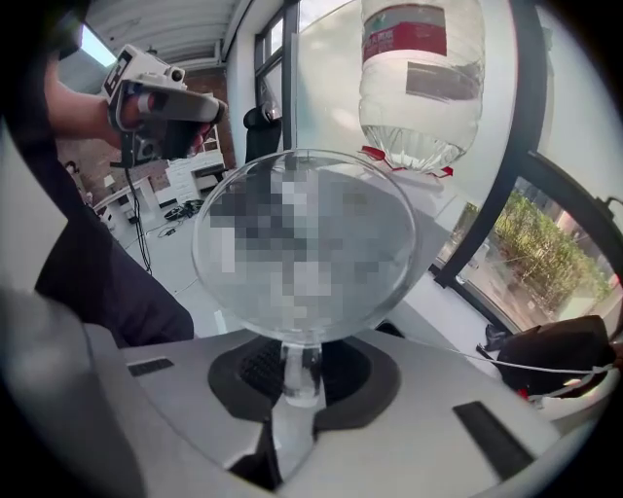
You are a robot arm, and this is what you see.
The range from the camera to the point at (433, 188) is 223 mm.
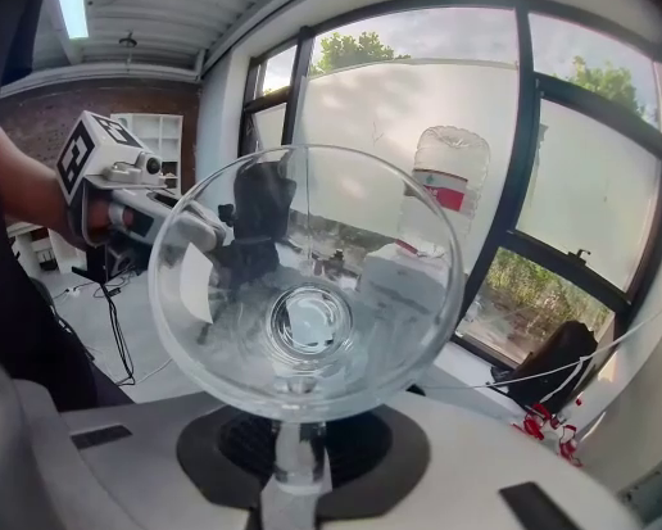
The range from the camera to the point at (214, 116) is 1872 mm.
